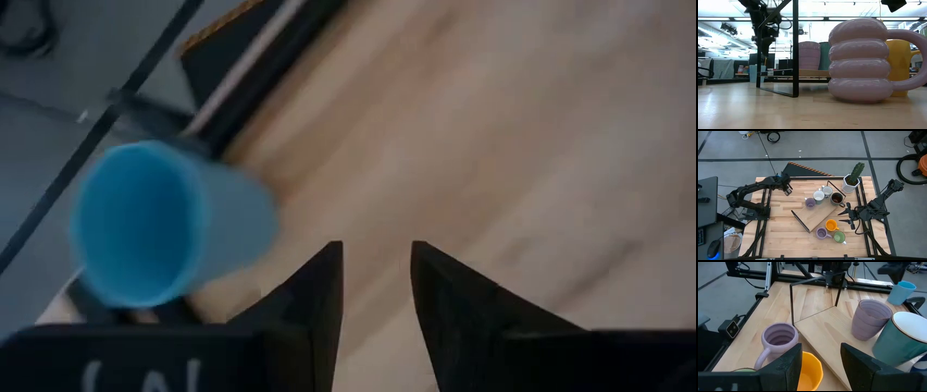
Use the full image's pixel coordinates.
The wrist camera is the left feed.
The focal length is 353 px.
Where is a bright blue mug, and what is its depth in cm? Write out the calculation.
Position in the image: (152, 222)
Endpoints: (137, 142), (197, 284)
Span in the image = √((197 - 137)² + (284 - 142)²) = 154 px
Actual span ≈ 8.5 cm
Distance from the camera = focal length × actual span / span in the image = 353 × 8.5 / 154 = 19.5 cm
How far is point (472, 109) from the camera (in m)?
0.221
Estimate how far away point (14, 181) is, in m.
1.272
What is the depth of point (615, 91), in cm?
20.0
